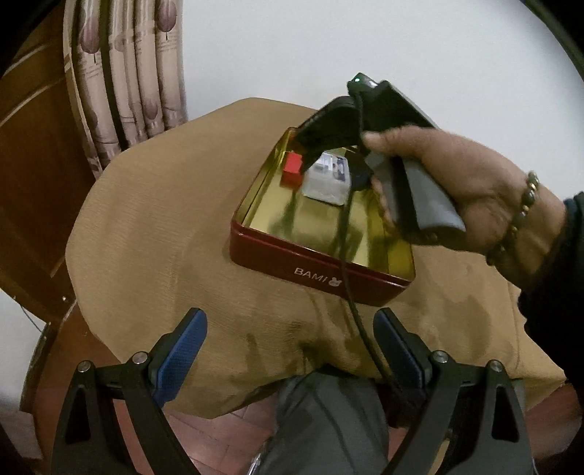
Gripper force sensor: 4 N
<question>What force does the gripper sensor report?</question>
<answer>4 N</answer>
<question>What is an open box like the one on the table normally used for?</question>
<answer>It is normally used for holding or storing things.</answer>
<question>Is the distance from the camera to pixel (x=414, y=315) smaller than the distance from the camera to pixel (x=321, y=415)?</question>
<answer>No</answer>
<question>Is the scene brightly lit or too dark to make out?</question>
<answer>The scene is brightly lit and easy to make out.</answer>
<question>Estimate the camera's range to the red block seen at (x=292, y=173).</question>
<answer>29.4 centimetres</answer>
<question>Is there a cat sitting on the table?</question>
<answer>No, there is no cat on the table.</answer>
